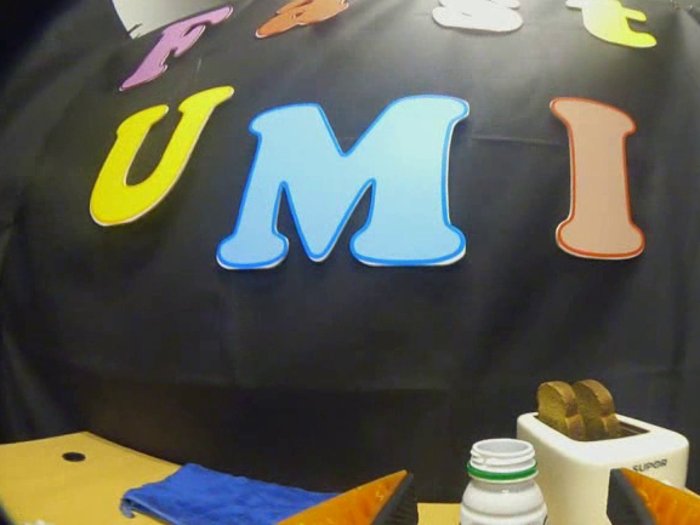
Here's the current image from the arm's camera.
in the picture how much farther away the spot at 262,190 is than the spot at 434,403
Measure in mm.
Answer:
roughly 110 mm
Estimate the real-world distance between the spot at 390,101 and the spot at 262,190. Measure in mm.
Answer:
roughly 239 mm
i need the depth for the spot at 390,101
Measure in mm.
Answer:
roughly 558 mm
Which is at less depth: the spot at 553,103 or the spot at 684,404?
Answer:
the spot at 684,404
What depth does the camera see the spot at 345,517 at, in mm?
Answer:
roughly 100 mm
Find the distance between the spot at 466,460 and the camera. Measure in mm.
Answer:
roughly 417 mm
